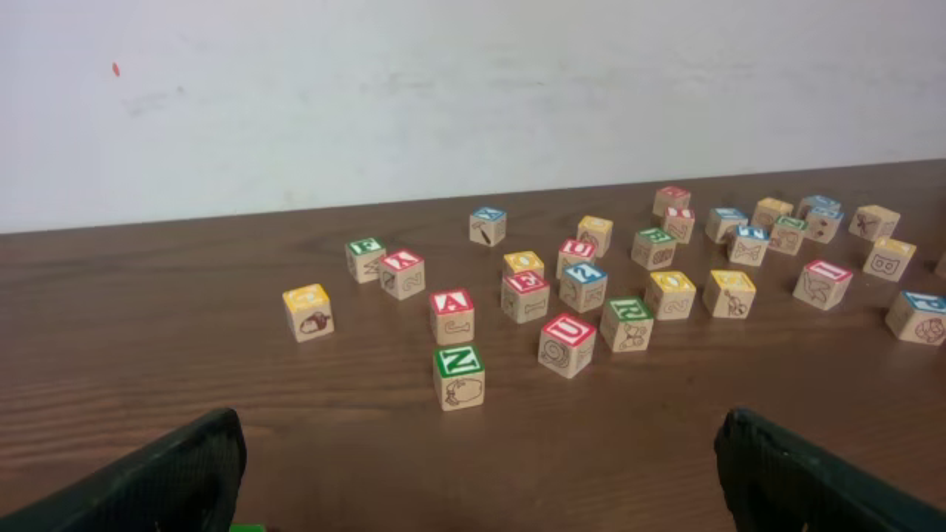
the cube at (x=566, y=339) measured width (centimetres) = 3.9
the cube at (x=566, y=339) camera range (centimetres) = 33.6
